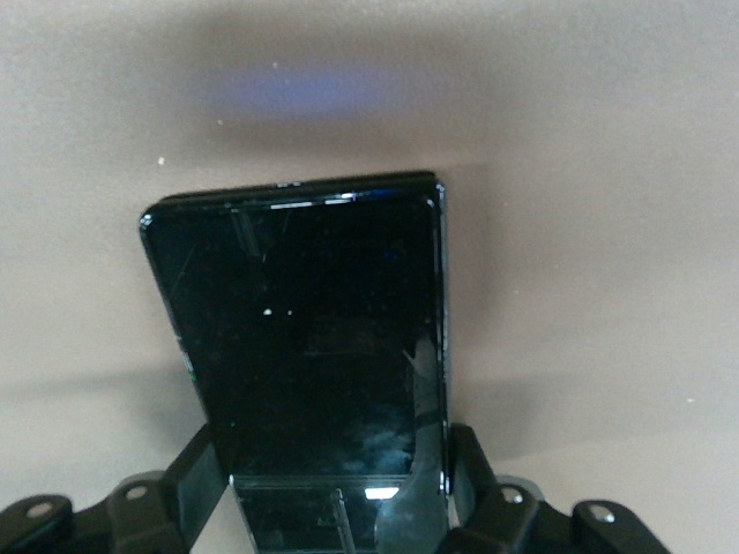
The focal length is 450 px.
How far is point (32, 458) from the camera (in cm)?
15.2
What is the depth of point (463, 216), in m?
0.113
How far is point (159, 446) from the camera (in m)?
0.150
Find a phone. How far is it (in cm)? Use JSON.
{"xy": [304, 293], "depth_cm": 10.8}
